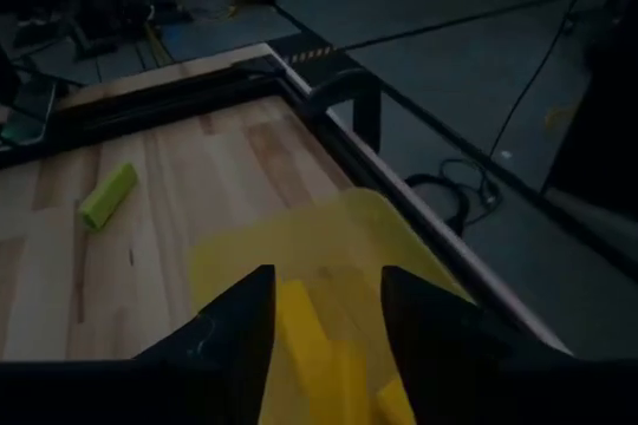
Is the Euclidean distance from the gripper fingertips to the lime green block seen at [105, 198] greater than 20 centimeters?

yes

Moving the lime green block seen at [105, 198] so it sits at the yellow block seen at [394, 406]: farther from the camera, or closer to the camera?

closer

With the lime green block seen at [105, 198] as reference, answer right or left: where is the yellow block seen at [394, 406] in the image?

right

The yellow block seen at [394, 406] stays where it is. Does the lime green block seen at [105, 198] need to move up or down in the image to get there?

down

